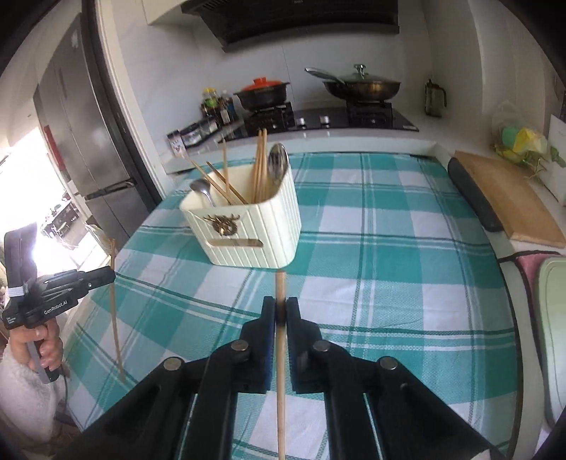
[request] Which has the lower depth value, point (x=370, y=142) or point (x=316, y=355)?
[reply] Point (x=316, y=355) is nearer.
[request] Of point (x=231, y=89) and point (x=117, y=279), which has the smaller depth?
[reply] Point (x=117, y=279), it seems.
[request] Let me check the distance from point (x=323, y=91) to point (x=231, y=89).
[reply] About 52.5 centimetres, straight-line.
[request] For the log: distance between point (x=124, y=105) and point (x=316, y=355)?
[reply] That's roughly 95.7 centimetres.
